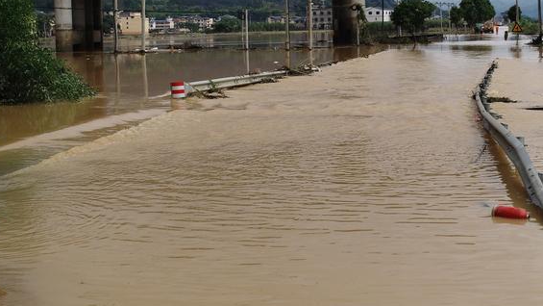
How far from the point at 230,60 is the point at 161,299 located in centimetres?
5195

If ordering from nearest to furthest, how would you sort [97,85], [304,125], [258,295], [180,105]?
[258,295], [304,125], [180,105], [97,85]

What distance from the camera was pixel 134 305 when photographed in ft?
18.1

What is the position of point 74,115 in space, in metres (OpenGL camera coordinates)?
(-4.86, 0.92, -20.20)

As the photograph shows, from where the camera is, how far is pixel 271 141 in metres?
14.0

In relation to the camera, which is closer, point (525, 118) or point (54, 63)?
point (525, 118)

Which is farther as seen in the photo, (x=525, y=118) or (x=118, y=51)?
(x=118, y=51)

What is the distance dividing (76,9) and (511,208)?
74317 millimetres

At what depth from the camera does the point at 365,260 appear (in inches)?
252

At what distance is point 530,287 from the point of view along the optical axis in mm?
5496

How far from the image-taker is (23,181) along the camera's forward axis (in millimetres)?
10911

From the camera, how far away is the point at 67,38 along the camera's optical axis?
75280 millimetres

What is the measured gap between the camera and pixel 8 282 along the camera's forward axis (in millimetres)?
6199

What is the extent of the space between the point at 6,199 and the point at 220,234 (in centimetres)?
343

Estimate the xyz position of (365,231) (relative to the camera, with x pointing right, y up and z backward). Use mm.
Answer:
(860, -714, -7360)

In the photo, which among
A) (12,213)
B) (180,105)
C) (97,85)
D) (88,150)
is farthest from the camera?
(97,85)

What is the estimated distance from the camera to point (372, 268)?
20.2ft

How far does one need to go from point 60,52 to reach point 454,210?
227 feet

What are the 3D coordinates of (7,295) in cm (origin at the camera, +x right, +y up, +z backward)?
(-188, -101, -585)

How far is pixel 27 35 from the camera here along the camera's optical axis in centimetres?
2345

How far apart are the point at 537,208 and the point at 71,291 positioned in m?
4.54

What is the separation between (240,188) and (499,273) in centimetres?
444
